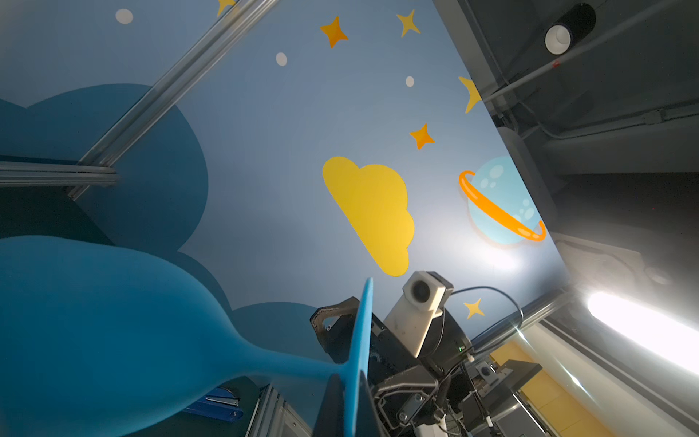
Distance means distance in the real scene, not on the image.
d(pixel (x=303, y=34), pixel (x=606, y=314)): 94.1 cm
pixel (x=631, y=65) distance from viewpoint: 197.2 cm
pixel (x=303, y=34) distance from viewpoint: 55.4 cm
